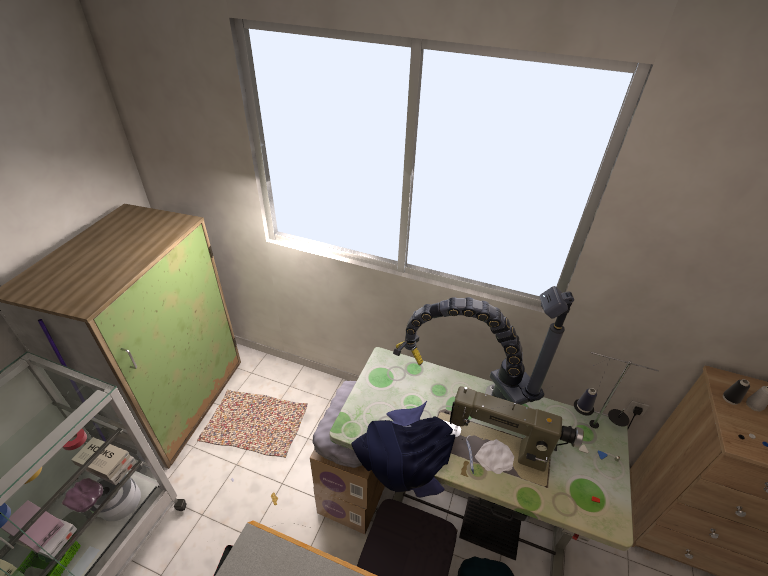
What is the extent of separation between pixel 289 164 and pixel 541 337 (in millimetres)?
1536

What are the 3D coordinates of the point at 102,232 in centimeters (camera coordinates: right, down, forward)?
(-142.2, -28.0, 224.0)

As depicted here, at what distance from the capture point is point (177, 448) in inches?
100.63

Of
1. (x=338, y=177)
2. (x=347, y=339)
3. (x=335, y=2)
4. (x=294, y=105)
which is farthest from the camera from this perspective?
(x=347, y=339)

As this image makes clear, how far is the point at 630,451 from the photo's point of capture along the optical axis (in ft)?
8.115

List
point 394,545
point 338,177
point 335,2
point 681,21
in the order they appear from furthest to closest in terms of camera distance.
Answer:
point 338,177, point 394,545, point 335,2, point 681,21

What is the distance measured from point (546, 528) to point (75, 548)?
2.252 metres

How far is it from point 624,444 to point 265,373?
2180 mm

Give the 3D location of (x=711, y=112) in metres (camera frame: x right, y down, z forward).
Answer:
(1.058, -0.567, 1.432)

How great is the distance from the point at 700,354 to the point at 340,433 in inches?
63.71

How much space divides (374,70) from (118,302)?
1459mm

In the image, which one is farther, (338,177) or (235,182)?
(235,182)

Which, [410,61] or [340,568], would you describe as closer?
[340,568]

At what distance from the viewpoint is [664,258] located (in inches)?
69.55

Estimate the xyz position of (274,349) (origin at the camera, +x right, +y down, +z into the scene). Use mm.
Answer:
(-772, 434, 3127)

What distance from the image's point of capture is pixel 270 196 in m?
2.375

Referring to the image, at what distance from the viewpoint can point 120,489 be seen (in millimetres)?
2045

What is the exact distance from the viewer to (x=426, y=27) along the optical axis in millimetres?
1582

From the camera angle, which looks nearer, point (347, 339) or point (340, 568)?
point (340, 568)

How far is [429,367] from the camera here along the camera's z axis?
7.119 ft

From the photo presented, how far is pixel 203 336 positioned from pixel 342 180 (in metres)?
1.252

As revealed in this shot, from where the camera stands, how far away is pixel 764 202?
1.528 metres

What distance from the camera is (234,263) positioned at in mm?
2739
